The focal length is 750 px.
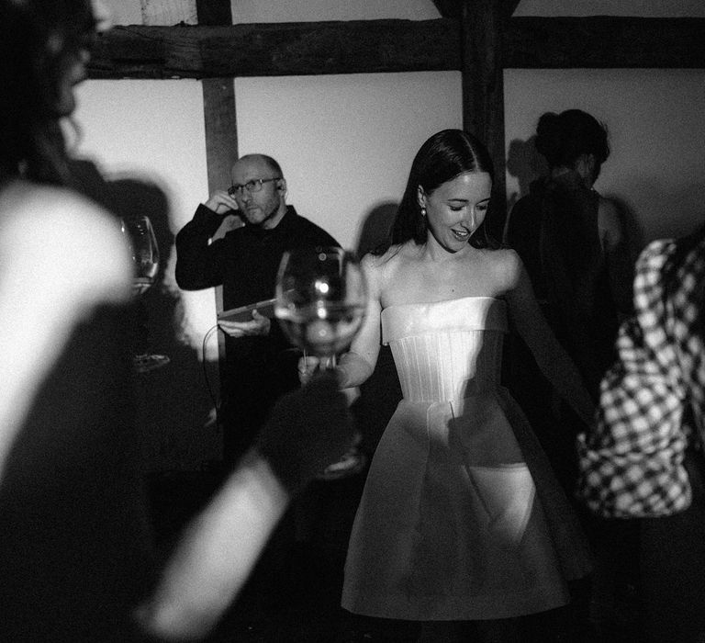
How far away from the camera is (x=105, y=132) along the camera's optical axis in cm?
437

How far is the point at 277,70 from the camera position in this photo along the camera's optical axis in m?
4.32

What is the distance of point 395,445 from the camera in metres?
2.16

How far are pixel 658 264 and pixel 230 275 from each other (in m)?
2.99

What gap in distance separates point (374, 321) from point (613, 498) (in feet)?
4.01

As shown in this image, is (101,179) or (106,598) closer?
(106,598)

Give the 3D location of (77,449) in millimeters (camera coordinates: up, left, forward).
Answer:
(-107, 229, 625)

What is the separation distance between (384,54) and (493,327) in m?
2.62

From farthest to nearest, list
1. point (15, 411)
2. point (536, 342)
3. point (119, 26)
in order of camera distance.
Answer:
point (119, 26)
point (536, 342)
point (15, 411)

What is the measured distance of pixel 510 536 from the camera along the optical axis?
2.00m

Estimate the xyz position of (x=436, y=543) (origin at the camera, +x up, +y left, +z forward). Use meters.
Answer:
(-0.60, -0.23, 2.02)

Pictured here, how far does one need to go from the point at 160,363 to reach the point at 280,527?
4.38 feet

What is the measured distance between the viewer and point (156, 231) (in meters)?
4.47

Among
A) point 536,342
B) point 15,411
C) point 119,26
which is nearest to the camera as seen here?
point 15,411

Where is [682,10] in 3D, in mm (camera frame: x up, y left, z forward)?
(1984, -2107, 4793)

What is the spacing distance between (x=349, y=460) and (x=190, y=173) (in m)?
3.67

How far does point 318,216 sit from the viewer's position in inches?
180

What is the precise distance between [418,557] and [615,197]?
3480mm

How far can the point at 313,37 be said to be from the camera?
429cm

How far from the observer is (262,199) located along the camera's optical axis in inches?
148

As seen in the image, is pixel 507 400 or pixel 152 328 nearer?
pixel 507 400

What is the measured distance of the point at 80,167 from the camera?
4.37 m
